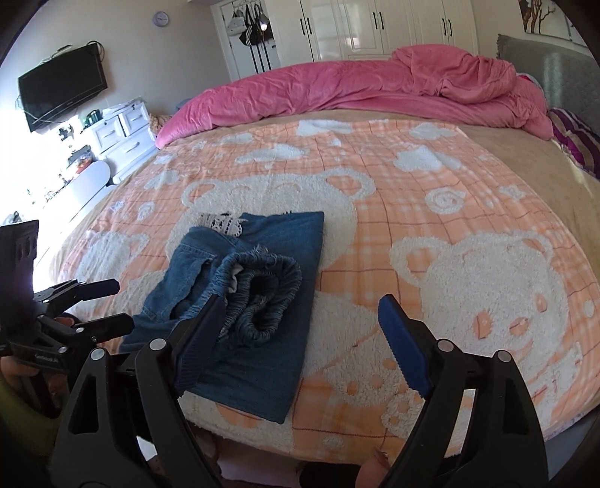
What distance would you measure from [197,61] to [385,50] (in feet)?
7.415

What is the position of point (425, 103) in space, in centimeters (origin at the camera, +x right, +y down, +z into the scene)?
(41.0, -44.0, 57.0)

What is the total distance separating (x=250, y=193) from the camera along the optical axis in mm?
389

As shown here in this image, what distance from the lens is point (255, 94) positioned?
76.1 cm

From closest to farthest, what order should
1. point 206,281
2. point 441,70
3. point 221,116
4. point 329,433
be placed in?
point 329,433, point 206,281, point 441,70, point 221,116

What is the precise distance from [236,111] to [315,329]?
87.9cm

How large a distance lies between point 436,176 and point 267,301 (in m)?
0.332

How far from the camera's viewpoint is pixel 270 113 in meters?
0.792

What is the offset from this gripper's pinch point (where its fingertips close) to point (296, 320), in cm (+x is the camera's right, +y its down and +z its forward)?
(-0.3, 3.4, 6.4)

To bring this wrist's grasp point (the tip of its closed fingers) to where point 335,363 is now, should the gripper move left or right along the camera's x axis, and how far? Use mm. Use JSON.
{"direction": "right", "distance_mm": 28}

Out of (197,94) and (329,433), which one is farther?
(197,94)

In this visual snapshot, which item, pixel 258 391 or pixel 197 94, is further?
pixel 197 94

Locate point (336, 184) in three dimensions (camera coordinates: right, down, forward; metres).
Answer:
(0.060, -0.088, 0.360)

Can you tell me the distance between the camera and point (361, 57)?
1918 millimetres

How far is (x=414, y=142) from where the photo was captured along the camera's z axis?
1.420 ft

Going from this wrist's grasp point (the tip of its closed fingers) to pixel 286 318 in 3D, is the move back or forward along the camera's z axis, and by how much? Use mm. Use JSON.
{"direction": "forward", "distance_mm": 65}

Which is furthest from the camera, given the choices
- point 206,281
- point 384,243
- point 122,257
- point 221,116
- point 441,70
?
point 221,116

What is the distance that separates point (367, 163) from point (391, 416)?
38.5 cm

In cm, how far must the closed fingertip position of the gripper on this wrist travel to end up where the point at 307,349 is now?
7.6

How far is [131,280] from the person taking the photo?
0.913ft

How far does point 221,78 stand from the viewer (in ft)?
8.560

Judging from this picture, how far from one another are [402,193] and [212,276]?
27.6cm

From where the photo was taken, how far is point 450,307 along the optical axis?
0.556ft

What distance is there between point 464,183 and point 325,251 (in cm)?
26.1

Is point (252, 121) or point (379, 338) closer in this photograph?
point (379, 338)

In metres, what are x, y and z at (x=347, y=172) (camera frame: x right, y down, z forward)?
(0.082, -0.114, 0.378)

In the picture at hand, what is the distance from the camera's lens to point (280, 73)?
0.745 m
